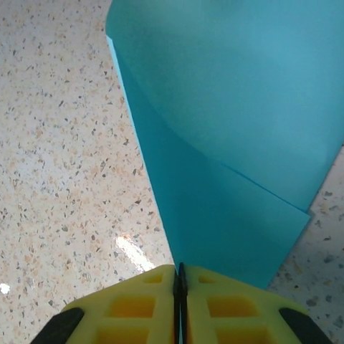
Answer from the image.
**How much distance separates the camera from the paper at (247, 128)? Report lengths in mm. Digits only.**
122

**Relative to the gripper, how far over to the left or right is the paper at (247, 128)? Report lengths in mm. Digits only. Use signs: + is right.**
30

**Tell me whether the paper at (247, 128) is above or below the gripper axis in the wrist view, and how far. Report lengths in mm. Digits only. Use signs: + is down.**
-36

